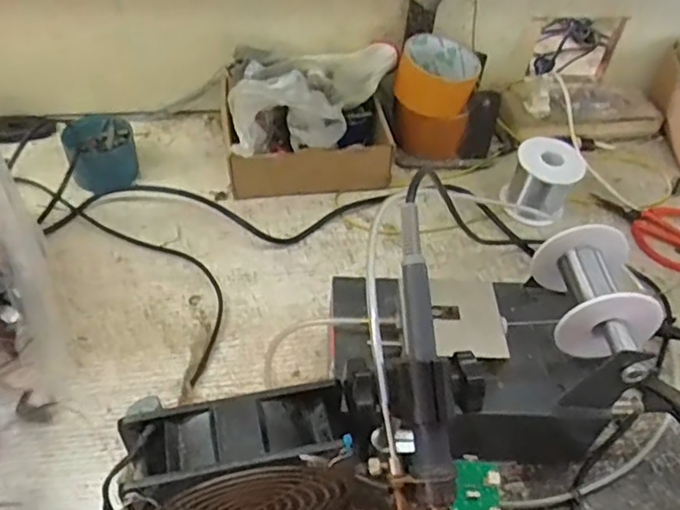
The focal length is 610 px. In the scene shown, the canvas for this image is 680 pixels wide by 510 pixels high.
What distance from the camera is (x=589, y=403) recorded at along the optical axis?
1.273 ft

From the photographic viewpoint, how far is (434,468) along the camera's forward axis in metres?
0.294

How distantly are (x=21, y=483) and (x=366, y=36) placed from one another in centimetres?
51.5

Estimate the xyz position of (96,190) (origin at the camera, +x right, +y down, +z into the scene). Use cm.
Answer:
(-23.1, -6.1, 57.6)

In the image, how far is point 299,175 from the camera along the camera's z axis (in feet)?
1.880

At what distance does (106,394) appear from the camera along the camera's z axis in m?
0.448

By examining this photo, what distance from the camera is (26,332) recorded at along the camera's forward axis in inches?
17.64

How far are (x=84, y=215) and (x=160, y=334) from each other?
155mm

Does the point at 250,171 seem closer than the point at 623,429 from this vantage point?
No

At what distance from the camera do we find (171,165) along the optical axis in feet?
2.078

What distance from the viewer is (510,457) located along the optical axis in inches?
17.32

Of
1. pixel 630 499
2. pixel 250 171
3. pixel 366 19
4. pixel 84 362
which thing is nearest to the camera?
pixel 630 499

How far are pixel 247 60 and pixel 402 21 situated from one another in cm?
17.1

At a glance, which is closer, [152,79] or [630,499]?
[630,499]

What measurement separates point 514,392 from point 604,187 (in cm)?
31.5

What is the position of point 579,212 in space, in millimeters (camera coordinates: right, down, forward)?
(243, -43, 621)

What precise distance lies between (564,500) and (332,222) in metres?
0.309

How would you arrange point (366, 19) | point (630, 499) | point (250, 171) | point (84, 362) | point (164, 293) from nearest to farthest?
point (630, 499) < point (84, 362) < point (164, 293) < point (250, 171) < point (366, 19)

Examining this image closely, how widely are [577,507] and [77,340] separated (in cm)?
38.6

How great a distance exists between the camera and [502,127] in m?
0.682

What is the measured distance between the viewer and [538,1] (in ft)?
2.142

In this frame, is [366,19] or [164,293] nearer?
[164,293]

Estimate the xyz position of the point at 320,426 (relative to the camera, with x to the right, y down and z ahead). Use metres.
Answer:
(-0.011, 0.094, 0.332)
